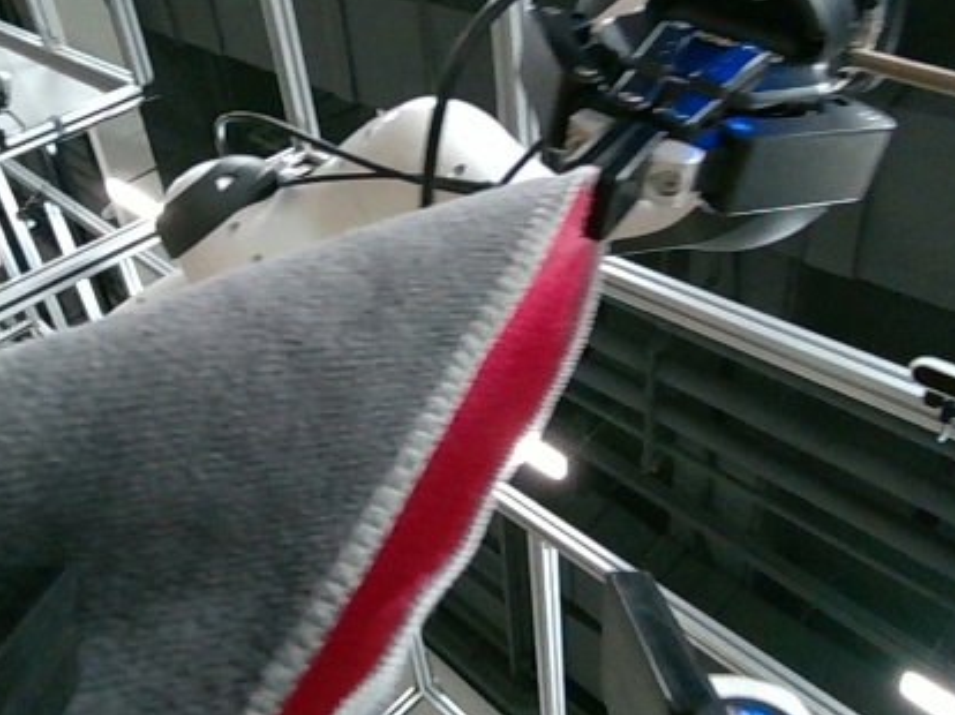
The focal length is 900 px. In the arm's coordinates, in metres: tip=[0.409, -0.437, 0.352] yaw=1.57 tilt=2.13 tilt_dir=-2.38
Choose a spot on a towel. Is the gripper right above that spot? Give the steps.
Towel: pixel (188, 517)
Spot straight below the gripper: (345, 587)
Offset right in the picture: about -0.009 m
Offset up in the picture: about -0.037 m (measured in the arm's xy plane; from this camera angle, the point appears above the landing spot)
Picture right, in the arm's axes = (cos(yaw), sin(yaw)) = (cos(1.57), sin(1.57)) = (0.001, 1.000)
Picture up, in the arm's axes = (-sin(yaw), cos(yaw)) = (-1.000, 0.001)
Move = offset right * picture right + offset up * picture up = -0.009 * (0.001, 1.000) + (-0.037) * (-1.000, 0.001) = (0.037, -0.009) m
New position = tip + move = (0.409, -0.437) + (0.037, -0.009) = (0.446, -0.446) m
Distance to move = sqrt(0.037^2 + (-0.009)^2) = 0.038 m
Lined up (within 0.02 m)? 0.038 >= 0.02, so no
